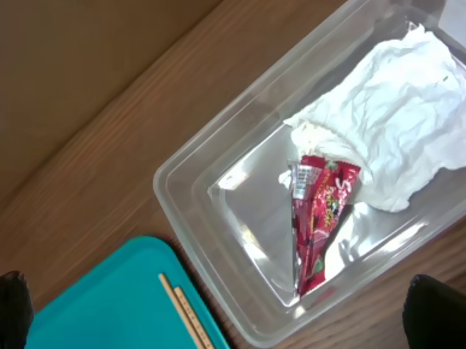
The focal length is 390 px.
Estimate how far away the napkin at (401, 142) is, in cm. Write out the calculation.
Actual span: about 13.3 cm
Endpoints: (352, 71), (429, 181)
Span in the image = sqrt((429 - 352)^2 + (181 - 71)^2) = 134 px
Distance from the camera = focal length * actual span / span in the image = 390 * 13.3 / 134 = 38.7 cm
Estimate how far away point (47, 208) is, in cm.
56.4
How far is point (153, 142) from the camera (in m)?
0.51
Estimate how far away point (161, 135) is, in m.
0.51
